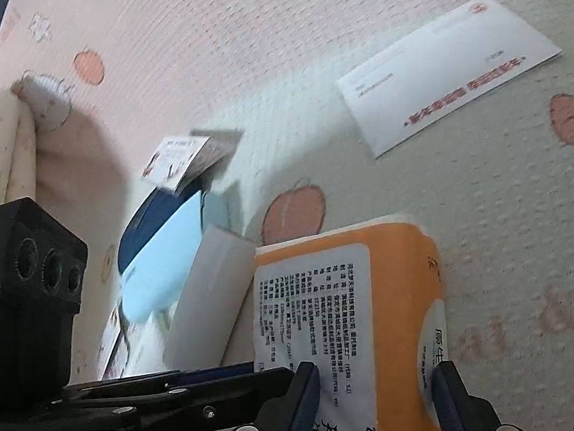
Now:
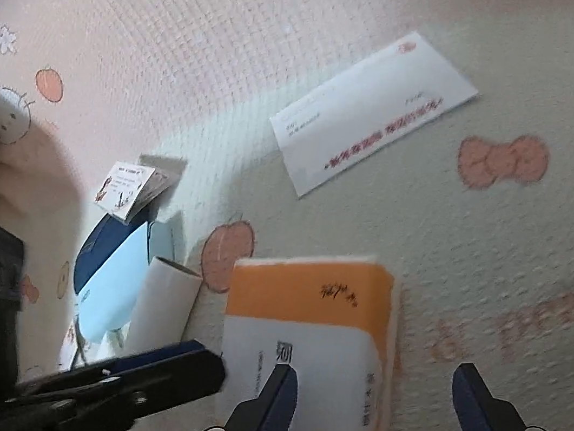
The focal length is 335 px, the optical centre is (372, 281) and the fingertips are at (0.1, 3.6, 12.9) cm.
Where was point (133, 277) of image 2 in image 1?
[183, 251]
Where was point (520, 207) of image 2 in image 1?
out of view
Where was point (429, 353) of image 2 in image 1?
[535, 324]
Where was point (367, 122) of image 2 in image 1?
[446, 80]
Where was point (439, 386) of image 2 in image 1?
[546, 363]
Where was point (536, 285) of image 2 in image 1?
out of view
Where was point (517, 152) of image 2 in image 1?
out of view
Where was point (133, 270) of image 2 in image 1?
[184, 244]
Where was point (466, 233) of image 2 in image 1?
[569, 190]
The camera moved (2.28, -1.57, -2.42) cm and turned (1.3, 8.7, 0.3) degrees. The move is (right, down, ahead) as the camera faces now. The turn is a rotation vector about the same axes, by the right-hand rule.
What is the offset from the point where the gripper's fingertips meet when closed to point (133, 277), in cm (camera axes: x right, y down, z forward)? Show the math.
In image 1: (183, 251)
Lens distortion: too large to triangulate
Estimated depth ≈ 24.9 cm
Right of the camera ≈ -21.8 cm
Down from the camera ≈ -0.4 cm
From the fingertips = (right, down, depth) - fingertips = (-21.8, -0.4, 24.9) - (0.1, 3.6, 12.9) = (-21.9, -4.0, 12.0) cm
Between the fingers? no
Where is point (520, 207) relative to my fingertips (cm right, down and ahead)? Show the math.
In image 1: out of view, so can't triangulate
Estimated depth ≈ 17.1 cm
Right of the camera ≈ 8.3 cm
Down from the camera ≈ -4.1 cm
From the fingertips = (right, down, depth) - fingertips = (8.3, -4.1, 17.1) - (0.1, 3.6, 12.9) = (8.2, -7.7, 4.2) cm
Between the fingers? no
